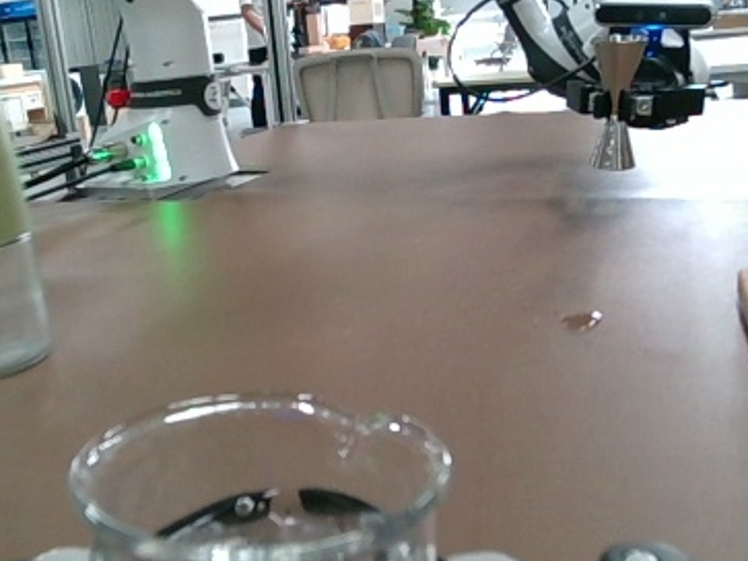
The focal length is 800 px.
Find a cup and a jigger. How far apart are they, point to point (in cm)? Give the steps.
Cup: pixel (264, 522), depth ≈ 14.9 cm
Jigger: pixel (617, 50), depth ≈ 78.9 cm
Offset in the image plane ≈ 35.9 cm
Depth offset = 78.9 − 14.9 = 64.0 cm
Distance = √(offset in the image plane² + depth offset²) = √(35.9² + 64.0²) = 73.4 cm
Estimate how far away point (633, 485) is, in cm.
32.7
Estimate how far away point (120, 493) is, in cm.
12.6
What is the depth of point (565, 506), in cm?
31.8
